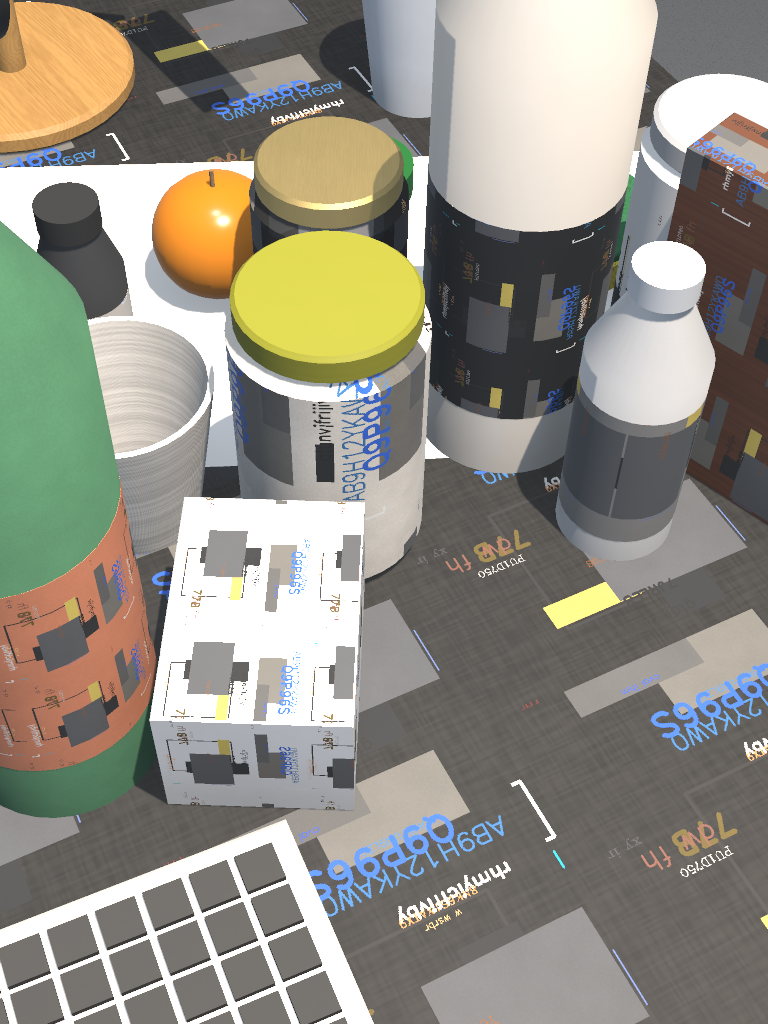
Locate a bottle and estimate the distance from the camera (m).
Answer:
(637,408), 0.594 m

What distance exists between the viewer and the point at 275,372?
1.840ft

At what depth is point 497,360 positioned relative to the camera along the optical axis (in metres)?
0.648

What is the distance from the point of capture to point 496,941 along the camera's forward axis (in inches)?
21.81

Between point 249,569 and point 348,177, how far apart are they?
0.686 feet

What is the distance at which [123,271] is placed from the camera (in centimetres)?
66.7

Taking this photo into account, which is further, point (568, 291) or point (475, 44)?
point (568, 291)

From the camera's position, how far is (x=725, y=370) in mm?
649

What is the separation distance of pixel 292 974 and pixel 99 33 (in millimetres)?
653

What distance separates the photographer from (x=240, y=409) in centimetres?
59.5

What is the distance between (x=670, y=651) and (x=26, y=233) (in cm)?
44.7

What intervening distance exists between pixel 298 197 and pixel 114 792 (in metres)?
0.286

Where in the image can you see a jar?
[333, 381]

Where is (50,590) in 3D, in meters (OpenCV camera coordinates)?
(-0.112, 0.026, 0.473)

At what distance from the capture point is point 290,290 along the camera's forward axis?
1.879 feet

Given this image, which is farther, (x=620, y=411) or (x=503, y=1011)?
(x=620, y=411)

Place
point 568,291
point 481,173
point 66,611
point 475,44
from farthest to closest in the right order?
point 568,291 > point 481,173 > point 475,44 > point 66,611

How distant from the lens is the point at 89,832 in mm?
581

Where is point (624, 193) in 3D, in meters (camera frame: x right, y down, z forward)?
(0.104, -0.138, 0.607)
